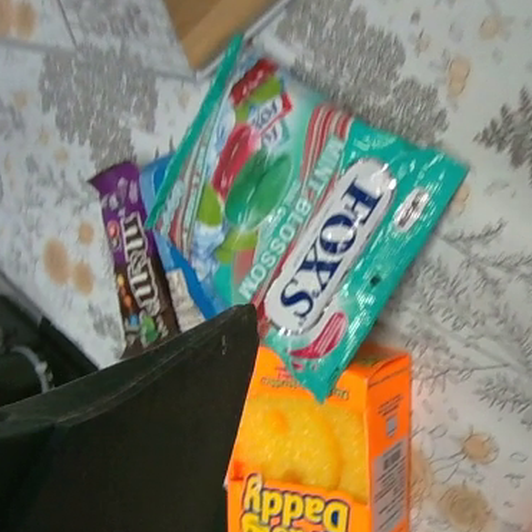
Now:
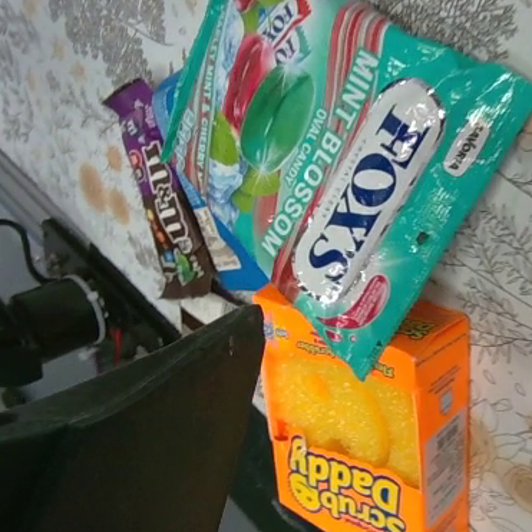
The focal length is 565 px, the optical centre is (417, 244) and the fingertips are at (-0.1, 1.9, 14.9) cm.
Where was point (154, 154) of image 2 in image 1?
[132, 225]
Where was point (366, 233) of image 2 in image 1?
[330, 276]
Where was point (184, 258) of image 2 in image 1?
[149, 320]
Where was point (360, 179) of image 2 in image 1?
[327, 233]
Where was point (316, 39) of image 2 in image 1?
[295, 128]
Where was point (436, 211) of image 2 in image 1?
[387, 259]
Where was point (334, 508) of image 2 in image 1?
out of view
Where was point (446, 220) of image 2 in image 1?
[394, 266]
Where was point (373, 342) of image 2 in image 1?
[332, 368]
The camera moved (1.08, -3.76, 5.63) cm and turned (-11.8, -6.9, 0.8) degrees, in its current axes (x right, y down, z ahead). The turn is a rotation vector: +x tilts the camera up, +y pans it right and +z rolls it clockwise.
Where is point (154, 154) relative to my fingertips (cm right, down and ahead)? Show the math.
Match in image 1: (132, 225)
Lens distortion: small
With the camera's turn undone = (132, 225) rotated by (11.8, 6.9, -0.8) degrees = (206, 113)
Parallax in x = 206 − 154 = 52 px
Pixels from centre = 206 − 417 = -211 px
Depth = (focal length × move right − pixels from centre × move ahead) / parallax = (565 × 1.08 − (-211) × 5.63) / 52 = (610.2 − (-1187.93)) / 52 = 1798.13 / 52 = 34.6 cm
Right of the camera ≈ -16.3 cm
Down from the camera ≈ -5.6 cm
From the fingertips = (right, down, depth) − fingertips = (-16.3, -5.6, 34.6) − (-0.1, 1.9, 14.9) = (-16.2, -7.5, 19.7) cm
Between the fingers? no
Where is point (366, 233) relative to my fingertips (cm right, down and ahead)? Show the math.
Match in image 1: (330, 276)
Lens distortion: small
With the camera's turn undone = (330, 276) rotated by (11.8, 6.9, -0.8) degrees = (398, 160)
Parallax in y = 160 − 233 = -73 px
Pixels from centre = 160 − 244 = -84 px
Depth = (focal length × move down − pixels from centre × move ahead) / parallax = (565 × (-3.76) − (-84) × 5.63) / (-73) = (-2124.4 − (-472.92)) / (-73) = -1651.48 / (-73) = 22.6 cm
Right of the camera = (x − centre x) × depth / focal length = (366 − 417) × 22.6 / 565 = -2.0 cm
Down from the camera = (y − centre y) × depth / focal length = (233 − 244) × 22.6 / 565 = -0.4 cm
From the fingertips = (right, down, depth) − fingertips = (-2.0, -0.4, 22.6) − (-0.1, 1.9, 14.9) = (-1.9, -2.3, 7.7) cm
Between the fingers? no
